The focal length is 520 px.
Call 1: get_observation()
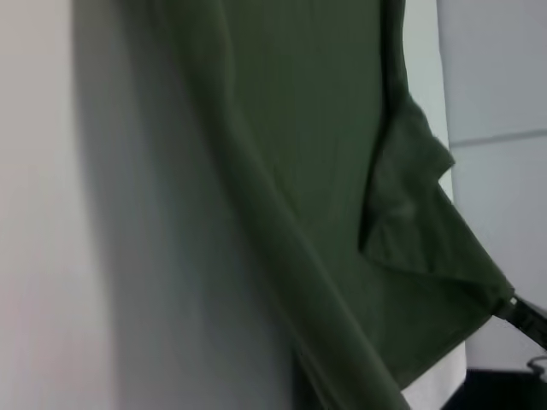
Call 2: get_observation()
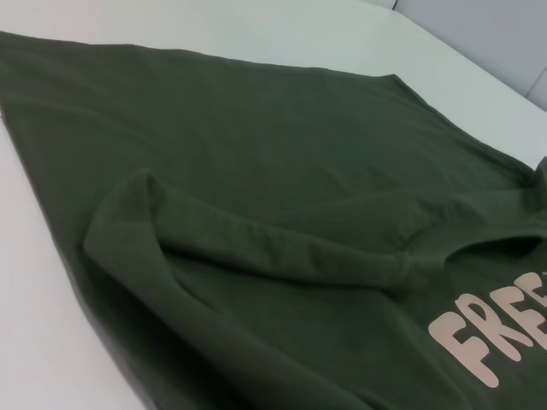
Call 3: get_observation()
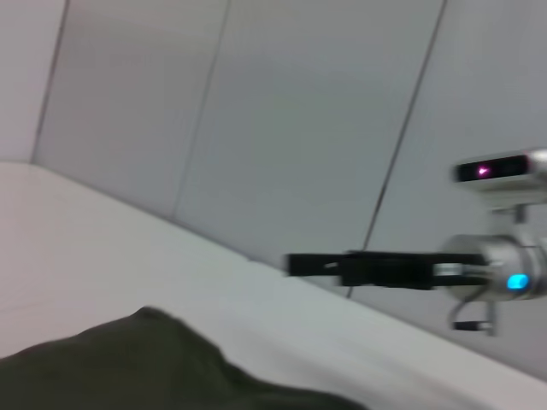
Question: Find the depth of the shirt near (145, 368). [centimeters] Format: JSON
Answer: {"value_cm": 44.9}

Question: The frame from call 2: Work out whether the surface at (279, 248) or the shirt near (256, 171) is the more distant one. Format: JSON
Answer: {"value": "shirt near (256, 171)"}

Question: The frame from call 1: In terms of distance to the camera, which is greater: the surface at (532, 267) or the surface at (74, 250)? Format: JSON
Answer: {"value": "surface at (532, 267)"}

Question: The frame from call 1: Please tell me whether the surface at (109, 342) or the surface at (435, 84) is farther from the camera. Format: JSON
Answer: {"value": "surface at (435, 84)"}

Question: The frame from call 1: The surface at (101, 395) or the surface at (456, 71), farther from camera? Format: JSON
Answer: {"value": "surface at (456, 71)"}

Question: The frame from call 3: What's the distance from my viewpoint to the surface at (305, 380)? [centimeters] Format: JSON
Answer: {"value_cm": 52.0}

